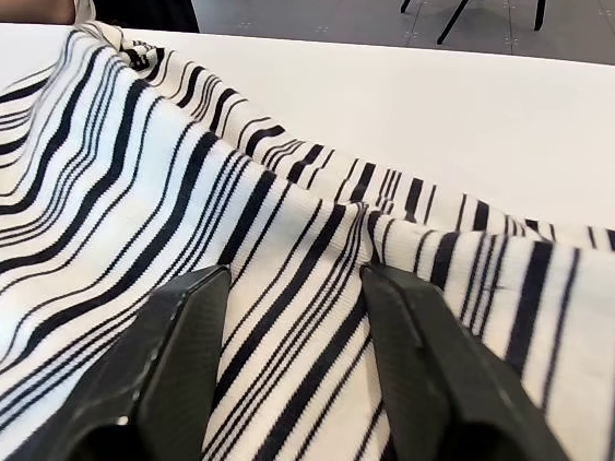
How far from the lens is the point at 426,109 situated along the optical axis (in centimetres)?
15.5

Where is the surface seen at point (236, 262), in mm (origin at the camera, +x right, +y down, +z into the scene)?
(-23, 10, 105)

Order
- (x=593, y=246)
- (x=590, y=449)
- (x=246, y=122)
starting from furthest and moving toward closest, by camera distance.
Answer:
(x=246, y=122) → (x=593, y=246) → (x=590, y=449)

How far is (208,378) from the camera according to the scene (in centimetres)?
7.5

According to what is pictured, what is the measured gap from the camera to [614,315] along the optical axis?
0.079 metres

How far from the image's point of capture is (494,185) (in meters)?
0.124

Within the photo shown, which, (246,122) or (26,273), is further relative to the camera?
(246,122)

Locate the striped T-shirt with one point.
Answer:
(280, 168)

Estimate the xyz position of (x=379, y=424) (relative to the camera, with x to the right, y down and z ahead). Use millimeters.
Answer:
(17, 46, 77)

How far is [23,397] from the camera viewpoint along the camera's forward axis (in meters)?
0.075

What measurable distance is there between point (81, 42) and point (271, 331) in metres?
0.146

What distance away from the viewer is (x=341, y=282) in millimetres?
100

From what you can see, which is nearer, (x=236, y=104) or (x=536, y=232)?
(x=536, y=232)

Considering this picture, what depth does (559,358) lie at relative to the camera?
0.253 feet

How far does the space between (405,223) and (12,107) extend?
0.559ft

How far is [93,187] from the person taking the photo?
0.396ft

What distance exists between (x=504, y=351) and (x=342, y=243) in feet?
0.168
